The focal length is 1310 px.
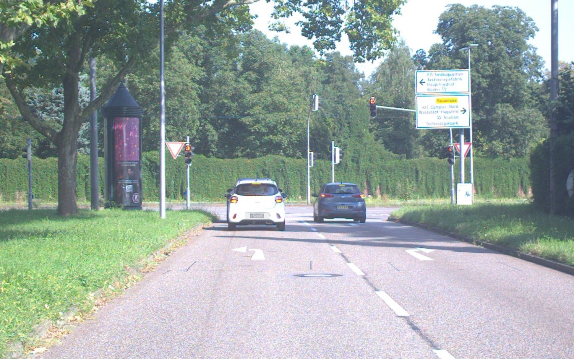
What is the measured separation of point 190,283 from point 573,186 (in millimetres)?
25193

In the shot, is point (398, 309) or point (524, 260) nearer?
point (398, 309)

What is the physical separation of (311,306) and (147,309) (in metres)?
1.91

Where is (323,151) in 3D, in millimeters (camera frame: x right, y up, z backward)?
(2162, 1646, -78697)

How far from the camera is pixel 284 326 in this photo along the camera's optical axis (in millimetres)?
13265

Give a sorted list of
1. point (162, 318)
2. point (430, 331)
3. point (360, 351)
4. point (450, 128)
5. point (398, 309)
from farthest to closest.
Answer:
point (450, 128), point (398, 309), point (162, 318), point (430, 331), point (360, 351)

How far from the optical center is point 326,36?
4652cm

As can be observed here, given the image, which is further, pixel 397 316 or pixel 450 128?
pixel 450 128

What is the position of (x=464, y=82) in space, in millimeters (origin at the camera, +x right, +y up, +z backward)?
(7185, 3915, -53149)

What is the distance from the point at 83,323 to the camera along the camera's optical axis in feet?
44.0

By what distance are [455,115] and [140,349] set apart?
4280 cm

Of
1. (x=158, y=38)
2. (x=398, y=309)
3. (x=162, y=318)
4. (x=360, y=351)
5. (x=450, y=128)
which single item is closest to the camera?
(x=360, y=351)

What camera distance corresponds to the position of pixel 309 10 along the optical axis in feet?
150

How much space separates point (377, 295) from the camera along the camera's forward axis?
16.6 meters

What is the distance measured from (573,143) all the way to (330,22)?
9919mm

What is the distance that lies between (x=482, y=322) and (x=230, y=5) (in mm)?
33036

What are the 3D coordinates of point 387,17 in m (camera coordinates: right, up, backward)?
(3.33, 5.31, -43.32)

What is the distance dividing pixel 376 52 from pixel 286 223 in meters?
8.77

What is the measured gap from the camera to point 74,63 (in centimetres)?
4189

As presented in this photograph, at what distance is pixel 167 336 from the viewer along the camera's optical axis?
1243cm

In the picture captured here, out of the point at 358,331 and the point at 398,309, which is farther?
the point at 398,309

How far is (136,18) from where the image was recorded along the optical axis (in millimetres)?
41334

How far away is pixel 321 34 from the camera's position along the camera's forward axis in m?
46.5
